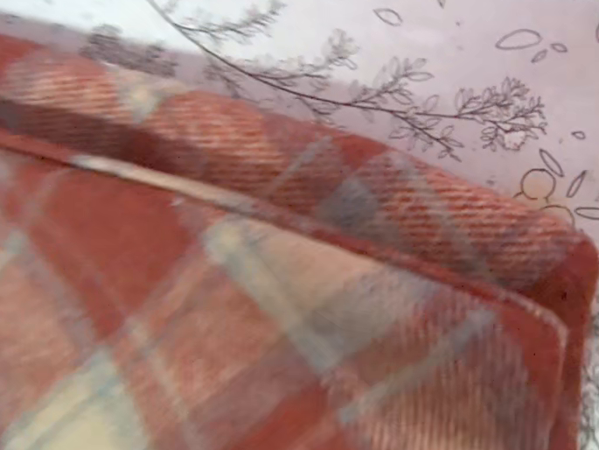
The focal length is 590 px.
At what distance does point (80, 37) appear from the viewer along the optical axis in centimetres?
19.7

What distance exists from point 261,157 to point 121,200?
4.0 cm

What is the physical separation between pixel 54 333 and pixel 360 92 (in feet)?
0.354

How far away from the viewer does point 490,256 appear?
5.31 inches

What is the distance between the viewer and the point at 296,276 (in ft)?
0.478

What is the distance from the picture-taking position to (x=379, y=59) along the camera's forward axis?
0.161 metres

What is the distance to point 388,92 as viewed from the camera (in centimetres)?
16.0

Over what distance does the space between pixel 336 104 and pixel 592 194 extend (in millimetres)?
72

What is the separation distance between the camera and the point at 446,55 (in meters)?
0.155

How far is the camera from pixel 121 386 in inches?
6.69

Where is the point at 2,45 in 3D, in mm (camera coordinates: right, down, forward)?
(-92, -53, 191)

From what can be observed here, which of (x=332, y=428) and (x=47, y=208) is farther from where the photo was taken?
(x=47, y=208)

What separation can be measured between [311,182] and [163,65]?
0.221 feet

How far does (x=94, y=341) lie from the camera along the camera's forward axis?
6.83 inches

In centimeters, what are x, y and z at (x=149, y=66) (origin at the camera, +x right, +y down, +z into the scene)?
(-4.6, -4.7, 18.8)

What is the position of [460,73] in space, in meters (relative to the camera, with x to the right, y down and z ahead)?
(0.044, -0.039, 0.153)

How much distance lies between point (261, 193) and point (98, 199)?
4.7 centimetres

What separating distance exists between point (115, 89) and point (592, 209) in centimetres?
13.6

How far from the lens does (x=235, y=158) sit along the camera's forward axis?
15.9cm
